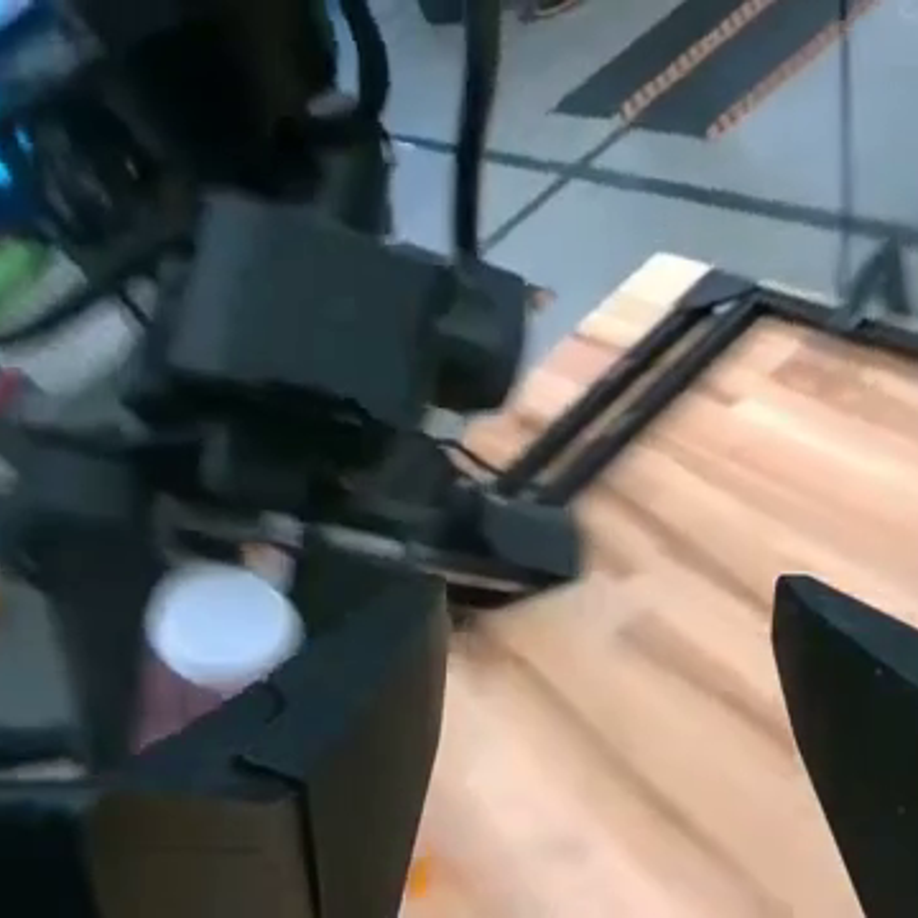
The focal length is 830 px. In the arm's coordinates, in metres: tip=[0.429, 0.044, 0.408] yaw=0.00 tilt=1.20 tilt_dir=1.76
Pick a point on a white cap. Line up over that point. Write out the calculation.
White cap: at (223, 620)
Where the gripper would land: below the image
Offset right in the image: about -0.095 m
Offset up in the image: about 0.038 m
Image right, in the arm's axes = (cos(yaw), sin(yaw)) = (cos(0.00), sin(0.00)) = (1.000, 0.000)
Image up, in the arm's axes = (-sin(yaw), cos(yaw)) = (0.000, 1.000)
Move = offset right * image right + offset up * image up = -0.095 * (1.000, 0.000) + 0.038 * (0.000, 1.000) = (-0.095, 0.038) m
Target = tip + move = (0.429, 0.044) + (-0.095, 0.038) = (0.334, 0.082) m
Length of the move = sqrt((-0.095)^2 + 0.038^2) = 0.102 m
Lined up already (within 0.02 m)? 0.102 >= 0.02, so no
